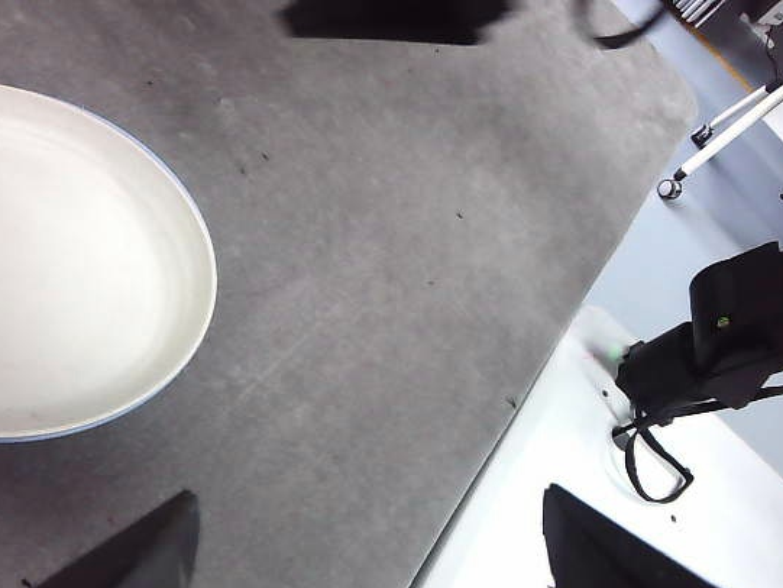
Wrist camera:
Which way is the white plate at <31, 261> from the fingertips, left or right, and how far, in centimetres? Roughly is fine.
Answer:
Left 17 cm
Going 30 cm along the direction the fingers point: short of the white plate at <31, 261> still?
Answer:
No
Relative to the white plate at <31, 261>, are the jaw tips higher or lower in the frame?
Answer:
Lower
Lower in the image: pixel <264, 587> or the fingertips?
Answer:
Pixel <264, 587>
